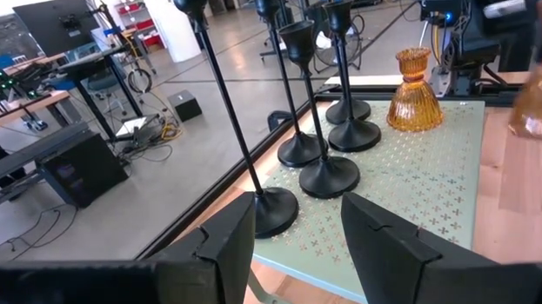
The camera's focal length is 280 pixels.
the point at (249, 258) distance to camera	0.09 metres.
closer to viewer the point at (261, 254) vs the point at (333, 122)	The point at (261, 254).
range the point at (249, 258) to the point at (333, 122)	0.35 metres.
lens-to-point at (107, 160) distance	2.55 metres.
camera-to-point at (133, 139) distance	3.04 metres.
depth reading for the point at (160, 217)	2.07 metres.
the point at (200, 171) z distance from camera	2.44 metres.
